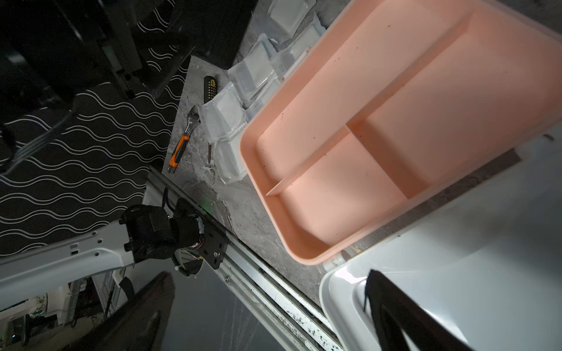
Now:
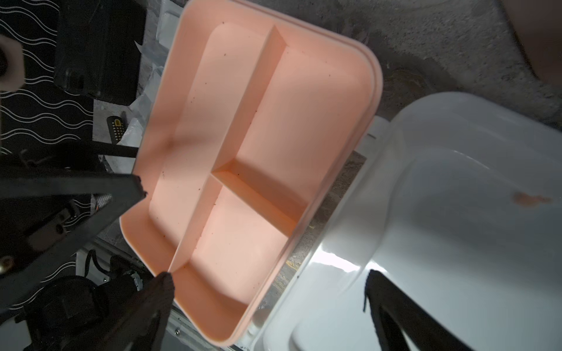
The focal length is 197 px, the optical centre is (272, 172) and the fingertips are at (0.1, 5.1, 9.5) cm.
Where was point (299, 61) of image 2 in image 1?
[471, 49]
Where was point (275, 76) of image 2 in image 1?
[438, 58]
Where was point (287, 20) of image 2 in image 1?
[495, 6]
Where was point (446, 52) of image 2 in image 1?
out of view
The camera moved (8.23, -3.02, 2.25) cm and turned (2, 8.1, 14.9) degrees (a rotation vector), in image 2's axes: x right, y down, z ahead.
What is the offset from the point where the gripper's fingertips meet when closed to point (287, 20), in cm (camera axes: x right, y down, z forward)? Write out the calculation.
Same point in image 1: (495, 6)
Lens distortion: small
With the camera's turn undone = (495, 6) rotated by (-2, -8.1, -14.9) degrees = (395, -5)
Parallax in x = 395 - 287 = 108 px
Pixels from centre = 395 - 272 = 123 px
Depth = (focal length * move right - pixels from centre * move ahead) / parallax = (197 * 8.23 - 123 * 2.25) / 108 = (1621.31 - 276.75) / 108 = 1344.56 / 108 = 12.4 cm
Right of the camera ≈ 1.0 cm
Down from the camera ≈ -8.9 cm
From the fingertips = (right, down, depth) - fingertips = (1.0, -8.9, 12.4) - (0.1, 5.1, 9.5) = (0.9, -14.0, 2.9) cm
Would closing now pinch that exact spot? no
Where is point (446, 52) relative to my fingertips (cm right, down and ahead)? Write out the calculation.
Same point in image 1: out of view, so can't triangulate
Estimated depth ≈ 19.0 cm
Right of the camera ≈ 16.9 cm
Down from the camera ≈ -10.8 cm
From the fingertips = (right, down, depth) - fingertips = (16.9, -10.8, 19.0) - (0.1, 5.1, 9.5) = (16.8, -15.9, 9.5) cm
Would closing now pinch that exact spot? no
